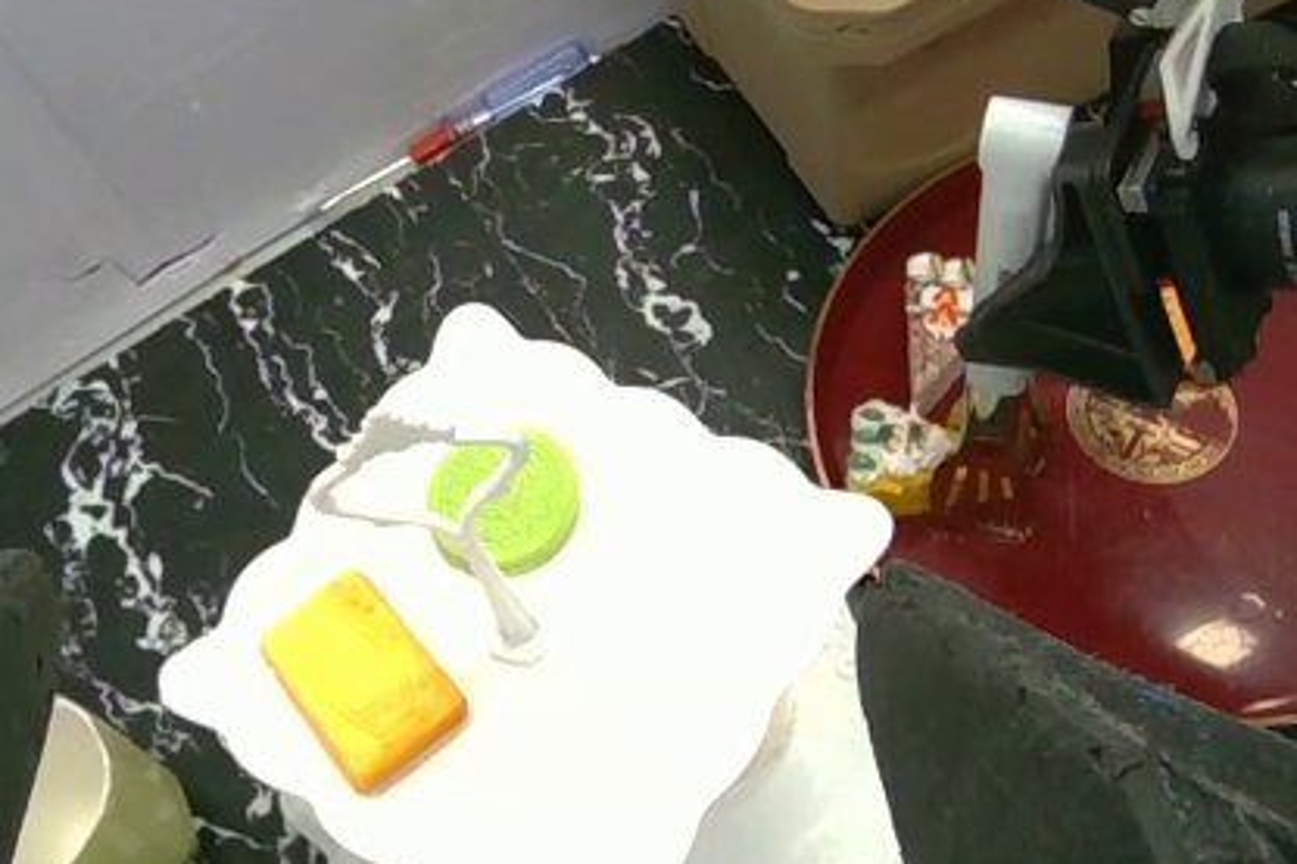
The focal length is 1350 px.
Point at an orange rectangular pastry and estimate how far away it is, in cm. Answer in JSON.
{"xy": [375, 697], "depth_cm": 35.5}
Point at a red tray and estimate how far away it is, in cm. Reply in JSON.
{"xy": [1282, 544], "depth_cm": 56.3}
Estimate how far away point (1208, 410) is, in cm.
59.9
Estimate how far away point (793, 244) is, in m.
0.702
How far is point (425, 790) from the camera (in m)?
0.344
